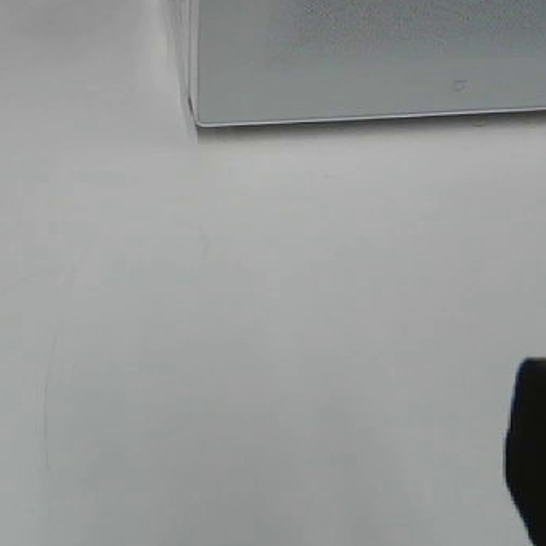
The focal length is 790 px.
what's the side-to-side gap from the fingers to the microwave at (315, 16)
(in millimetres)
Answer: 77 millimetres right
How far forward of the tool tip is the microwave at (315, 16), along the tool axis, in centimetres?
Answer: 40.3 centimetres
